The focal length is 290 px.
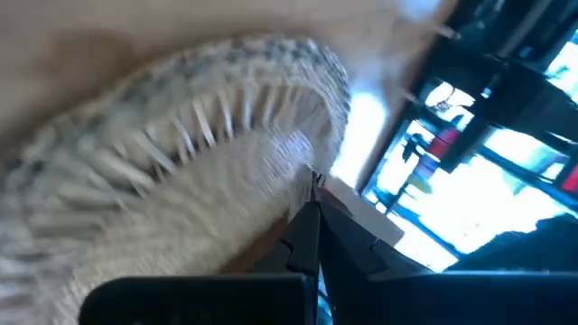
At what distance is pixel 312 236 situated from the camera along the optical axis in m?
0.077

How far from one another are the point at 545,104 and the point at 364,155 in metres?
0.254

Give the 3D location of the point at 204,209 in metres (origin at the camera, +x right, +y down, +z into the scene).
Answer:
(-0.065, 0.033, 0.214)

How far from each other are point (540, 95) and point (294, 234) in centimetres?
46.3

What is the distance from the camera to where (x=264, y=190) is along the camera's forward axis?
10.75 inches

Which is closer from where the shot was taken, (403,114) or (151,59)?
(151,59)

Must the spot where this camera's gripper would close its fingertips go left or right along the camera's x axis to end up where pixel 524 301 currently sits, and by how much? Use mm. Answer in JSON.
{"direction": "right", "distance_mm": 18}

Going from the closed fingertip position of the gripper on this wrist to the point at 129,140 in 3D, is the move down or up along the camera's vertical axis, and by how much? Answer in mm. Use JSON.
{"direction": "up", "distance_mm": 29}

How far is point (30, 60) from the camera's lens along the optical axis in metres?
0.091

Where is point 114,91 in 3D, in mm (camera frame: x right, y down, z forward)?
(-69, -28, 112)

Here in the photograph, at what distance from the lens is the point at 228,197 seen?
0.231 metres

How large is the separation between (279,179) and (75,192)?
7.04 inches

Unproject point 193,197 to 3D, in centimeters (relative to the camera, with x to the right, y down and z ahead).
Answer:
(-6.6, 2.1, 19.5)

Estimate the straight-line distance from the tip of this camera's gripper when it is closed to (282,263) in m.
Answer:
0.048

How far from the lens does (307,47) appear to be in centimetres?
19.6

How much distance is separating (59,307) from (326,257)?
0.162 meters

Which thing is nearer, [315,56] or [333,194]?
[315,56]

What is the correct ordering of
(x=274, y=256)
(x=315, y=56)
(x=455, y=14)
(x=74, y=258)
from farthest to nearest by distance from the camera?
(x=455, y=14)
(x=315, y=56)
(x=74, y=258)
(x=274, y=256)

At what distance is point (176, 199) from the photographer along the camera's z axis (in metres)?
0.182

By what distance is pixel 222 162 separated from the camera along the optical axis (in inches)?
7.74

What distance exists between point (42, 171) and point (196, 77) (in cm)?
7.1

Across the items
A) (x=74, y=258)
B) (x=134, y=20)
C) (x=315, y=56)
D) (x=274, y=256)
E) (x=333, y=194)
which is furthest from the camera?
(x=333, y=194)

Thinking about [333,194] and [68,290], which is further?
[333,194]

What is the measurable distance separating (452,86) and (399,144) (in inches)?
5.93

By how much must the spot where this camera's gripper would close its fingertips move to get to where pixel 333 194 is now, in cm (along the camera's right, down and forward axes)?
(5.8, 3.4, 41.9)

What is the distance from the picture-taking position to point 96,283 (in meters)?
0.171

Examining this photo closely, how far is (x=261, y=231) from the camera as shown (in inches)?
13.20
